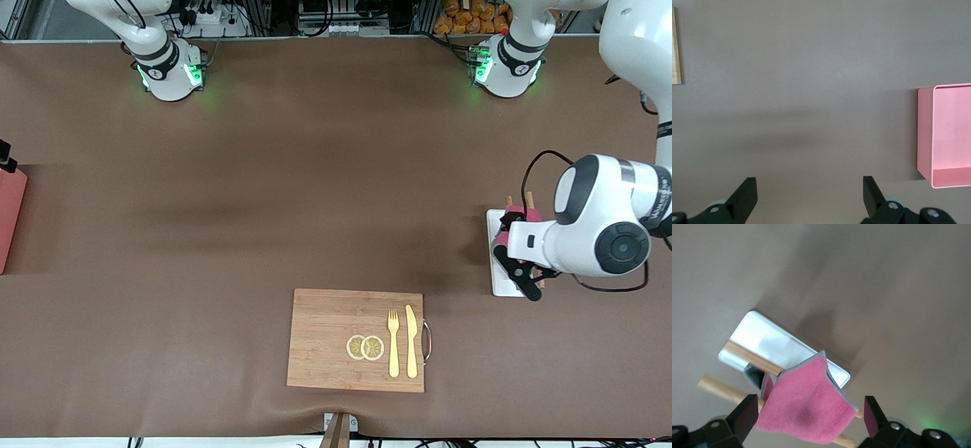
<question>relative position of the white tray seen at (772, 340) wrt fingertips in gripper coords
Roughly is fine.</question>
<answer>The displacement from the fingertips to the white tray seen at (772, 340) in the end-effector frame is 80 mm to the left, 43 mm up and 165 mm forward.</answer>
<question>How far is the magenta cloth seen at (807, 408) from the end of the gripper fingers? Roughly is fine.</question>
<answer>The magenta cloth seen at (807, 408) sits 89 mm from the gripper's fingertips.</answer>
